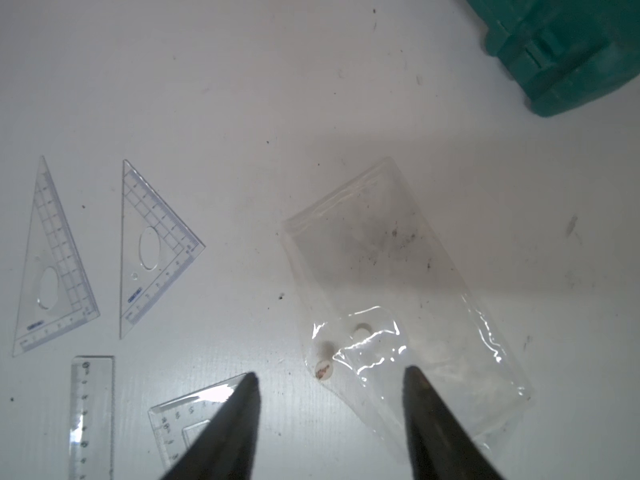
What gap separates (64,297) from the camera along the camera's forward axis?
0.643ft

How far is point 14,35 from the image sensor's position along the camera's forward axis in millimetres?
205

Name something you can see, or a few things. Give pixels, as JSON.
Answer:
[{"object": "empty clear pouch", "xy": [393, 270]}]

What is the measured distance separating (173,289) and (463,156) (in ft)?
0.724

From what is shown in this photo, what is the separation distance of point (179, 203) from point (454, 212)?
19.4 centimetres

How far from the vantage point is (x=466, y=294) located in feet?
0.594

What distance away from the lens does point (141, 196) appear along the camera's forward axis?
7.70 inches

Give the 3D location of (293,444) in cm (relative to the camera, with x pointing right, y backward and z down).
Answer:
(-1.7, -18.4, 12.9)

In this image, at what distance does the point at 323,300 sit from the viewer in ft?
0.611

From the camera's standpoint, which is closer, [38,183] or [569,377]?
[569,377]

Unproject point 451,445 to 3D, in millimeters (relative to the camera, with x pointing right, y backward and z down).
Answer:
(32, -65, 47)

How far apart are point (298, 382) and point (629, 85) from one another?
29.8cm

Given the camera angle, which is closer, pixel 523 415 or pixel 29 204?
pixel 523 415

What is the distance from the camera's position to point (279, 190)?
190 mm

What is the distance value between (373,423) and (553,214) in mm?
180

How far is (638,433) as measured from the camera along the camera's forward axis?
17.2 cm

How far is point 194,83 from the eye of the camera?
19.6 centimetres
